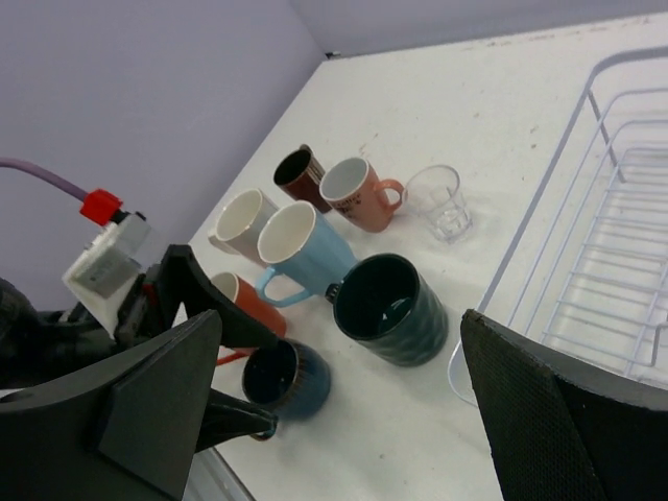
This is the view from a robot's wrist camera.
Question: To pick up the salmon-pink cup at pixel (351, 187), how wide is it across (cm)? No need to be exact.
Answer: 6

Question: How far is the salmon-pink cup at pixel (351, 187) to the white cup at pixel (244, 216) (cm)? No need to be exact.
Answer: 15

Question: Estimate the distance that separates the blue mug at pixel (316, 249) and the dark cup at pixel (388, 310). Use cm. No need to be exact.
Answer: 10

Question: Find the depth of the white cup at pixel (244, 216). Use cm. No need to be exact.
Answer: 54

Question: Report the depth value at the salmon-pink cup at pixel (351, 187). Use cm. No need to be exact.
Answer: 51

